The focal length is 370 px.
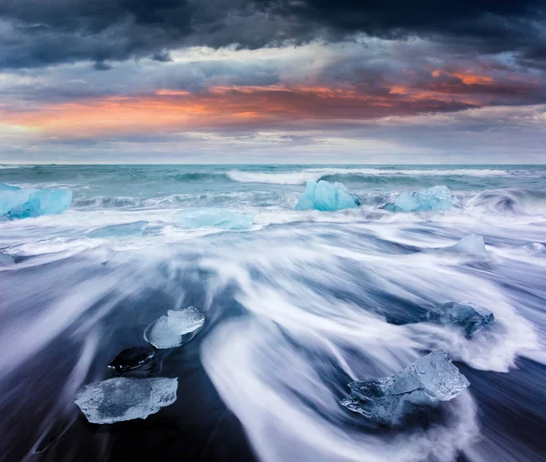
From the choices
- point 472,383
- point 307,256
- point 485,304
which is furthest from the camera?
point 307,256

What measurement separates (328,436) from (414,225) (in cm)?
715

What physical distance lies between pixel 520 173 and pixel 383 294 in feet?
100

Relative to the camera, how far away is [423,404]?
2.05 metres

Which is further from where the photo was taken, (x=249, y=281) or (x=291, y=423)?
(x=249, y=281)

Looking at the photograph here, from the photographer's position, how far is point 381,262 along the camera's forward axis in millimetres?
5465

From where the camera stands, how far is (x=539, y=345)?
2.92m

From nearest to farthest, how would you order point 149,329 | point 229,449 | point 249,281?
point 229,449
point 149,329
point 249,281

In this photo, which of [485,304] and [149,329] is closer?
[149,329]

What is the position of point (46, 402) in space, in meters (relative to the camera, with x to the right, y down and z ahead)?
(-1.34, 1.01, 2.20)

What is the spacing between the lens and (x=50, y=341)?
2990mm

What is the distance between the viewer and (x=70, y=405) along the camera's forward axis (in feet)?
7.07

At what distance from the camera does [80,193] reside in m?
16.0

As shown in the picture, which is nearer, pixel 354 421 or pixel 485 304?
pixel 354 421

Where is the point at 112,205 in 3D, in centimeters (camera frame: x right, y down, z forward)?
(-576, -93, 1333)

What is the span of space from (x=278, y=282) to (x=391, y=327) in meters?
1.66

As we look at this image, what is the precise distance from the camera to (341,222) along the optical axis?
886 centimetres

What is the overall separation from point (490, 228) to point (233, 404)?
325 inches

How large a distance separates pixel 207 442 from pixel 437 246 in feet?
18.2

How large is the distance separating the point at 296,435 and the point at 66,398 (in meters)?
1.38

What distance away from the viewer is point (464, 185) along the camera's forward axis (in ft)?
65.5

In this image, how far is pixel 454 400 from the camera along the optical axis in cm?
216

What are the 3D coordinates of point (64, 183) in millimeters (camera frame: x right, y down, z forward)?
(-11859, -2713, 21094)
